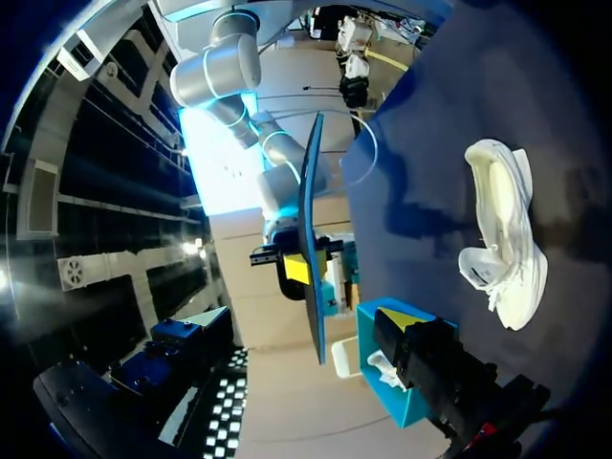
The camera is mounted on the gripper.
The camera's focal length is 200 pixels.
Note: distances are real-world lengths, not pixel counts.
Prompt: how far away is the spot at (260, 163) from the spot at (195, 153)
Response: Estimated: 1.8 feet.

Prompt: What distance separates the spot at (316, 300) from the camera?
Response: 0.6 feet or so.

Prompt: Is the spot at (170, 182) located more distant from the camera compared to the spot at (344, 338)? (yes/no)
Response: yes

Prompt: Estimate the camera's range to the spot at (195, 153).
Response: 4.5 feet.

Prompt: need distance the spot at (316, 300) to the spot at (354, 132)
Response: Close to 8.0 feet.

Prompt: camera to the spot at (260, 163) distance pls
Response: 5.2 feet or so.

